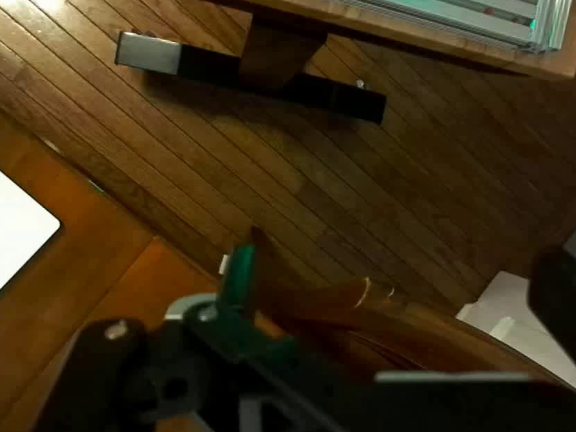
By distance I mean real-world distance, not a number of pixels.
The distance from pixel (275,204) to pixel (493,239) is 0.65 metres.
Pixel (325,269) and pixel (467,174) sit about 0.49 metres from each other.
As far as I can tell, pixel (307,237) is 1.38 metres from the camera.
The distance from the camera to pixel (493,239) is 1.48 metres.
Pixel (467,174) sits 1.44 metres from the camera.
